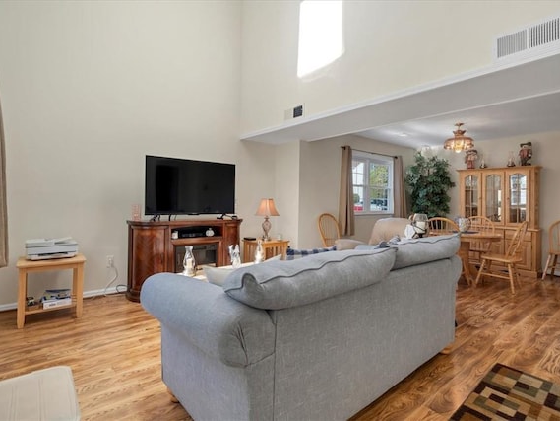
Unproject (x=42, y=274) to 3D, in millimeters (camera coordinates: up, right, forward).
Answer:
(-672, -2489, 3369)

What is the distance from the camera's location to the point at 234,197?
14.6ft

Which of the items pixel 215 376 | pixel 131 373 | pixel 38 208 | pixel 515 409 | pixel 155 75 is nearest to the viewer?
pixel 215 376

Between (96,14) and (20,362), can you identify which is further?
(96,14)

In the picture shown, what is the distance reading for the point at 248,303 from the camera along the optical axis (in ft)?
3.72

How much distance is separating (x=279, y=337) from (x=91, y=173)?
3.36 meters

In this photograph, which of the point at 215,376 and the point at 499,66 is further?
the point at 499,66

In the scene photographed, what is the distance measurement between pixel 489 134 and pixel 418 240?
15.3 ft

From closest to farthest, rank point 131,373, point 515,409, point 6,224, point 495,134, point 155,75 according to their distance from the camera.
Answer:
point 515,409
point 131,373
point 6,224
point 155,75
point 495,134

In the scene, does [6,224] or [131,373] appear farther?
[6,224]

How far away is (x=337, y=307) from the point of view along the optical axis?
141 cm

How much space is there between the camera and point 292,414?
1.27 metres

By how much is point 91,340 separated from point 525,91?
414cm

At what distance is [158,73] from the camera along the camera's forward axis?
13.4ft

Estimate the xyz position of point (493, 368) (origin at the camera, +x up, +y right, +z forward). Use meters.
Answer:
(-1.05, 1.42, 2.14)

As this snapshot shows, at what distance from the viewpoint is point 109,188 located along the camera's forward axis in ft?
12.3

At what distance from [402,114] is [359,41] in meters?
0.89

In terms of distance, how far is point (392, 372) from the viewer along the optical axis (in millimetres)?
1759

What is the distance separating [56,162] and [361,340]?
354 centimetres

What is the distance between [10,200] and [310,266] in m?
3.37

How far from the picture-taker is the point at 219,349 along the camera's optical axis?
1073 millimetres

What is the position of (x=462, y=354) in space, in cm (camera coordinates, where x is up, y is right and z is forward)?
(-104, 132, 233)

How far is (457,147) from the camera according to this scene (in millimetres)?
4554
